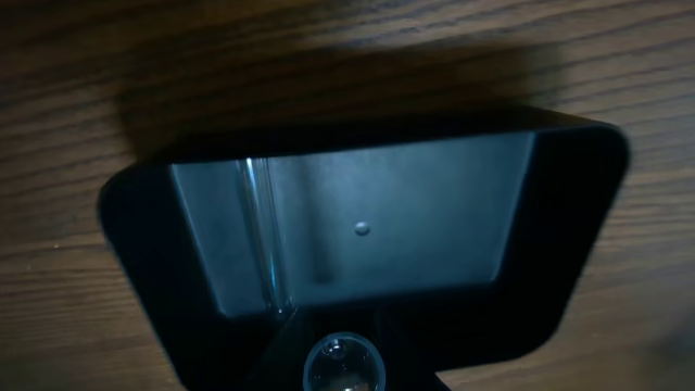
What's the range from the camera to pixel (661, 361), in mm? 297 mm
So how far away from us is pixel (113, 325) in this picture, in mm? 192 mm
the tray at pixel (434, 217) vs pixel (95, 30), which is further away the tray at pixel (434, 217)
Checking: how far is pixel (109, 189) from my camera right now, in mm? 110 mm
State how much farther from the camera pixel (407, 304) is than pixel (392, 65). I need it in mm. 71 mm
Please report the distance between the lens and pixel (70, 318). I need it in mm. 186 mm
How far apart, point to point, are pixel (109, 189) and the tray at pixel (434, 217), in mm? 141 mm
I'm wondering how far pixel (95, 30) is from pixel (661, 361). I need it in mm. 445 mm
